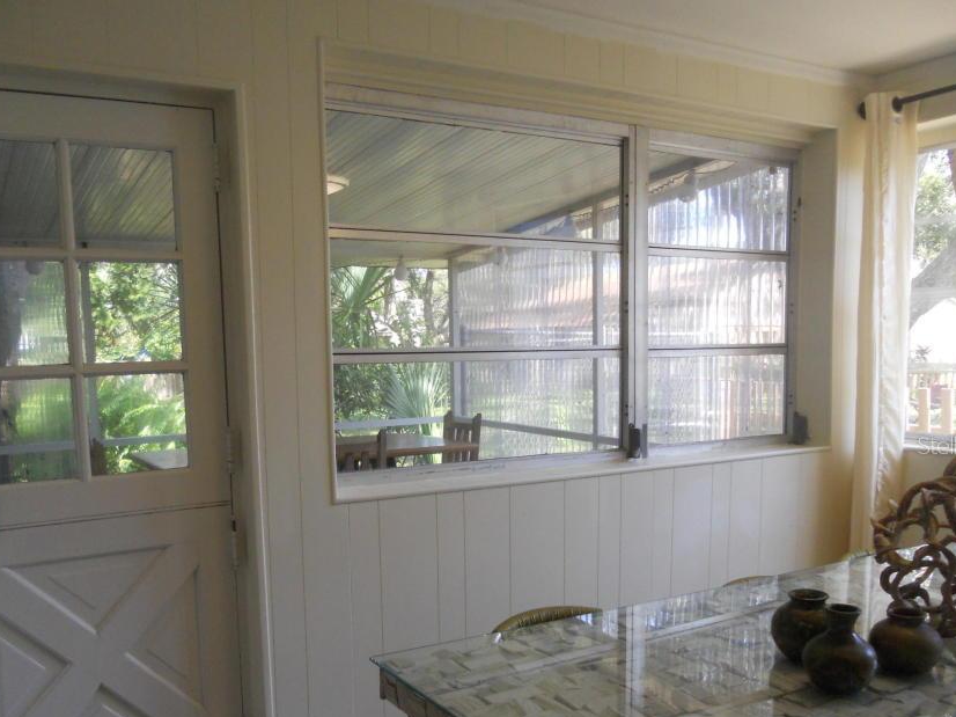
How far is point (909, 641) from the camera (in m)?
1.692
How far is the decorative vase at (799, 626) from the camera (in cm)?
181.9
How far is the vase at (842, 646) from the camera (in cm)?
166.8
